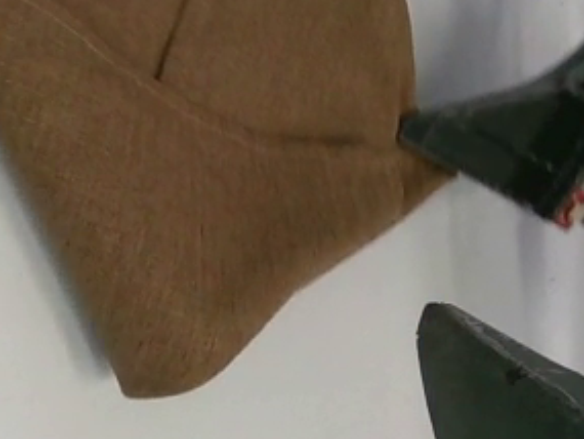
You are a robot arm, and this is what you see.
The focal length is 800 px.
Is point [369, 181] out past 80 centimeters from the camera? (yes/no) no
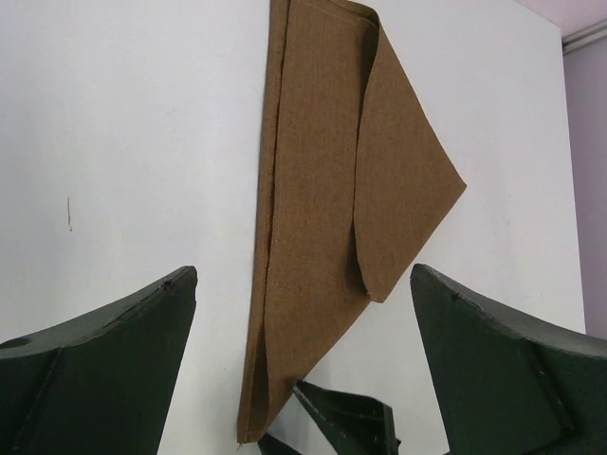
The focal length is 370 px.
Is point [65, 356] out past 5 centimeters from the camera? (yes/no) yes
